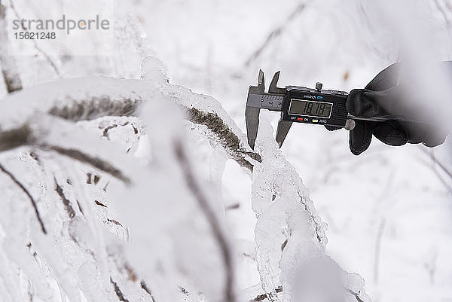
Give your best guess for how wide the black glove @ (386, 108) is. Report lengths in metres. 0.095
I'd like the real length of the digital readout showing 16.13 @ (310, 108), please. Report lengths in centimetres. 4.0
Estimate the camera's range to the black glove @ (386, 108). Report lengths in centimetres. 55.3
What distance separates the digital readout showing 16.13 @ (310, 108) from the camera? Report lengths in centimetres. 57.2
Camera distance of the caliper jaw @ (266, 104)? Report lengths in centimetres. 56.5
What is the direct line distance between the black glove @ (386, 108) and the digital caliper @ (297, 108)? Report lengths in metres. 0.083
